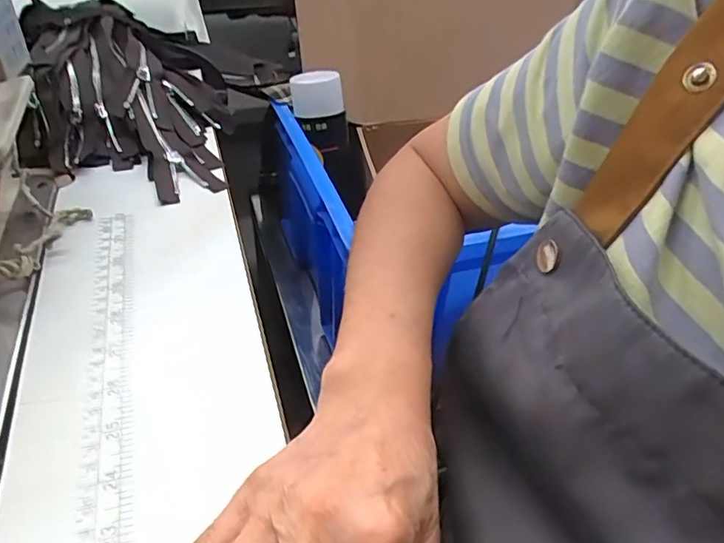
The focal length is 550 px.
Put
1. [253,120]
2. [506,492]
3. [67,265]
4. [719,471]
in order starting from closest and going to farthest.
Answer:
[719,471]
[506,492]
[67,265]
[253,120]

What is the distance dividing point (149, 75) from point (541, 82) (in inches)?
13.52

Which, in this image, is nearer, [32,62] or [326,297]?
[32,62]

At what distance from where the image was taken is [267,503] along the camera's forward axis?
19.2 centimetres

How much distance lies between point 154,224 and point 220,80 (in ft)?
1.265

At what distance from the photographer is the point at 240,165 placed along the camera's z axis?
0.869 meters

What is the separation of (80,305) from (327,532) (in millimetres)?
217

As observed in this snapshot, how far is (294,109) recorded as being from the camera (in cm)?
67.7

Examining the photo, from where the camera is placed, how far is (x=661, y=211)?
202 mm

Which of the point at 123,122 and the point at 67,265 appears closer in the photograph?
the point at 67,265

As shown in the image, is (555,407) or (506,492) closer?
(555,407)

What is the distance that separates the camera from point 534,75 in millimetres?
288

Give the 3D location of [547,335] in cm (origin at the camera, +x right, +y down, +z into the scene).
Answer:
(7.5, 2.6, 22.5)

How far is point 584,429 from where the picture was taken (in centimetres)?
19.0

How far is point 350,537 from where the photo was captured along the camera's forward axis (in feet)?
0.580

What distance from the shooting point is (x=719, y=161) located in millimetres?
186

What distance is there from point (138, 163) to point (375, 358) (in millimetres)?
290

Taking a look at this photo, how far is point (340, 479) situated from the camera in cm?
19.3

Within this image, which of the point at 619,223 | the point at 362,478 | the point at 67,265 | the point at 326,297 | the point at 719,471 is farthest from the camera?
the point at 326,297

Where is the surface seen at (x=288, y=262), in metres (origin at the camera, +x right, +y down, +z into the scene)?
(-0.099, -0.011, 0.748)

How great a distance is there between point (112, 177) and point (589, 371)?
37.1 cm

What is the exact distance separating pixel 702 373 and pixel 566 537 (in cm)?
10.3

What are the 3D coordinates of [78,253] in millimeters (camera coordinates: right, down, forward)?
(-180, -11, 351)
